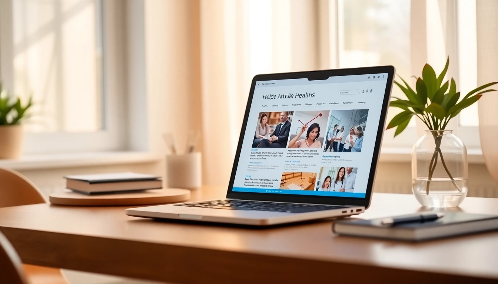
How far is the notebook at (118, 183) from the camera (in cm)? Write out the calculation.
Edge pixels: (66, 185), (161, 179)
True size ≈ 23.1 cm
Size in pixels = sqrt((161 - 66)^2 + (185 - 179)^2) = 95 px
Focal length ≈ 590 px
Distance from the camera = focal length * true size / size in pixels = 590 * 23.1 / 95 = 143.5 cm
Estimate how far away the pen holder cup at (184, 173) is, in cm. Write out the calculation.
Edge pixels: (190, 153), (190, 189)
True size ≈ 10.8 cm
Size in pixels = 189 - 153 = 36 px
Distance from the camera = focal length * true size / size in pixels = 590 * 10.8 / 36 = 177.0 cm
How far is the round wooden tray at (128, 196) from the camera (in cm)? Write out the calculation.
Edge pixels: (49, 198), (190, 196)
True size ≈ 31.7 cm
Size in pixels = sqrt((190 - 49)^2 + (198 - 196)^2) = 141 px
Distance from the camera = focal length * true size / size in pixels = 590 * 31.7 / 141 = 132.6 cm
